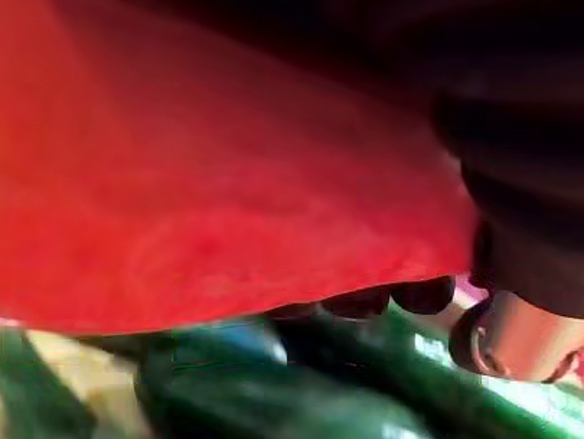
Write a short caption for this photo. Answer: A blurry close-up of a large, smooth red object above shiny green shapes, with something dark at the right.
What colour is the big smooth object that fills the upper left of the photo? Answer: Red
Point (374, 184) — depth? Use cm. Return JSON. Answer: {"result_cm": 8}
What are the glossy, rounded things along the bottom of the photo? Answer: They are long, dark green objects that look like cucumbers, though they are too blurry to be certain.
